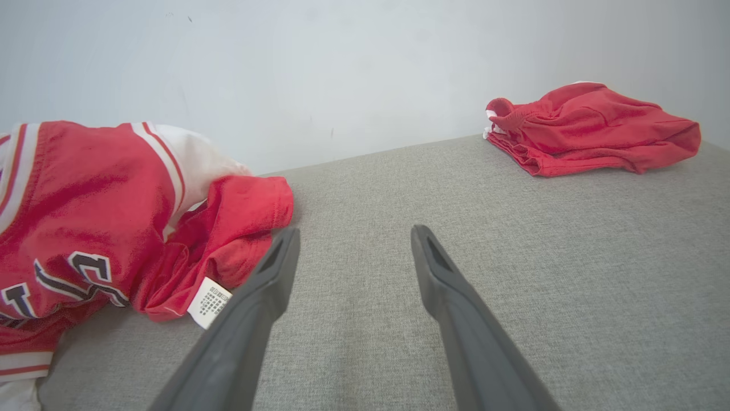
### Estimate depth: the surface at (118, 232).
19 centimetres

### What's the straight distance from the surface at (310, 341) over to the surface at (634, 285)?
20 centimetres

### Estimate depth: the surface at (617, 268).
17 centimetres

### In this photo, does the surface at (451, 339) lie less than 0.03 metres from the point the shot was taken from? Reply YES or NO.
NO

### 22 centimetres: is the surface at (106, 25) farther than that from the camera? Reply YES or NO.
YES

